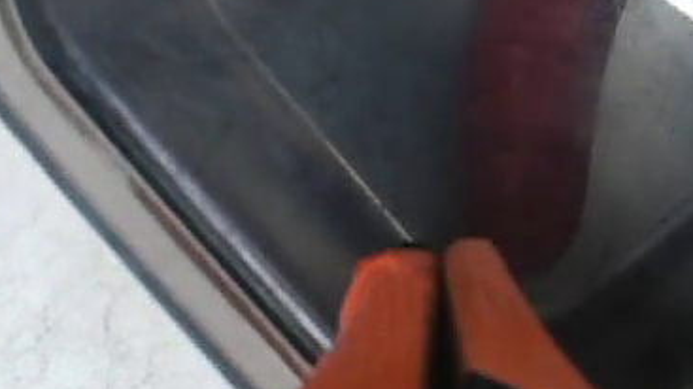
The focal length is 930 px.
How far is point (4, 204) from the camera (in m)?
0.200
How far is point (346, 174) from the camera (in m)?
0.193
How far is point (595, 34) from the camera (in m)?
0.177
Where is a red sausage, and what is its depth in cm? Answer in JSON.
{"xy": [556, 36], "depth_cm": 17.5}
